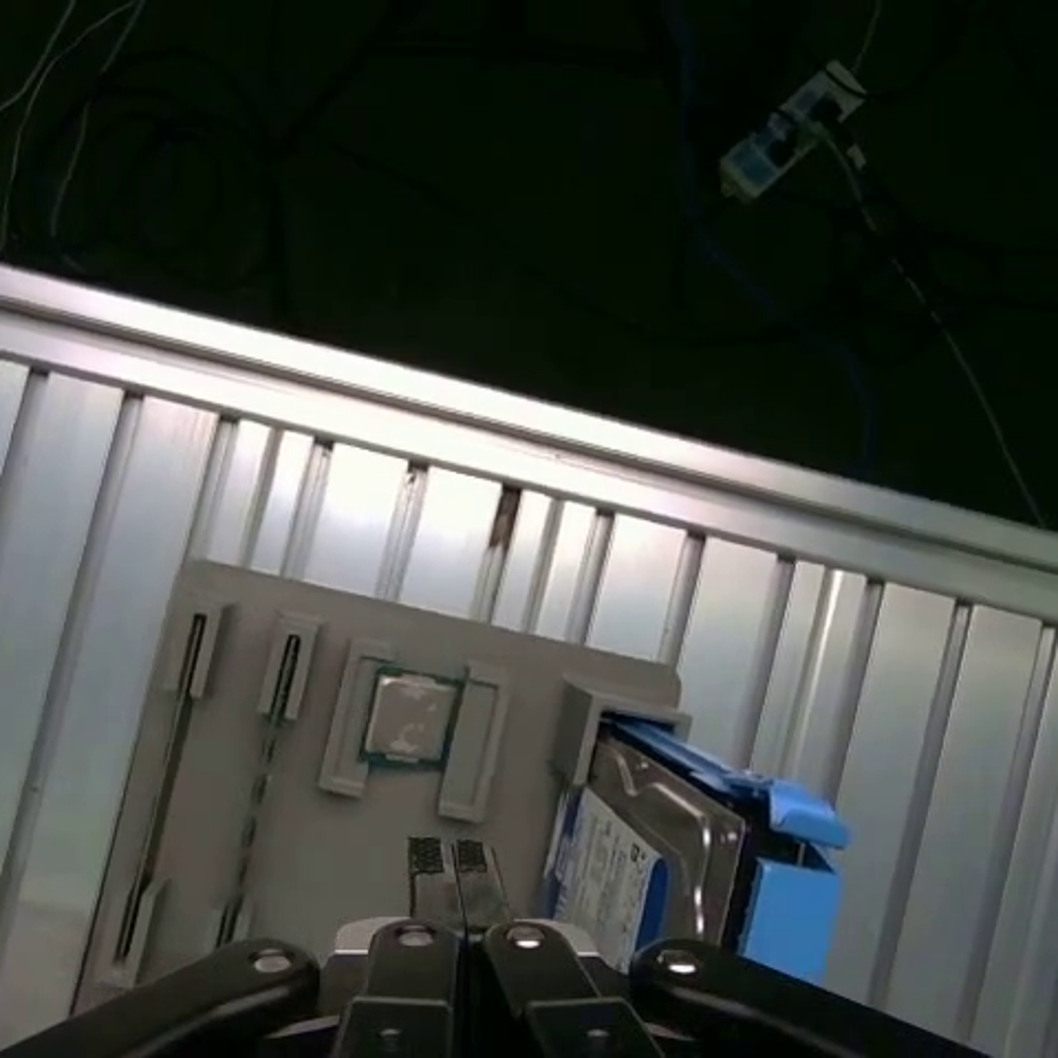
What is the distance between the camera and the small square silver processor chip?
Its depth is about 340 mm.
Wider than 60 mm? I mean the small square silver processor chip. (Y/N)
N
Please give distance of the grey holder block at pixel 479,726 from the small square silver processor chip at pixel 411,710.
About 28 mm, straight-line.
